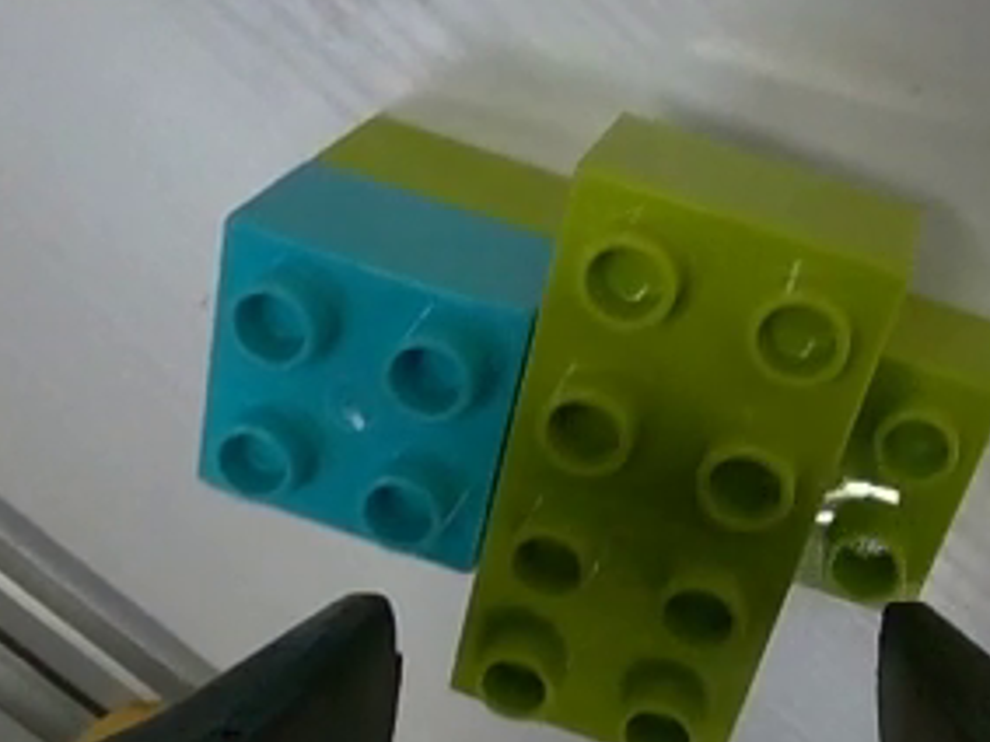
Measuring horizontal pixel position from the image's left edge, is the smaller lime brick at (928, 411) farther from that edge than the cyan brick at (379, 306)?
Options: no | yes

yes

If a robot correctly reported which side of the long lime green brick at (729, 285) the smaller lime brick at (928, 411) is on, what did it report, right or left?
Options: right | left

right

Someone behind the camera is looking at the long lime green brick at (729, 285). Which way should they turn their head to see the cyan brick at (379, 306), left or right?
Options: right | left

left

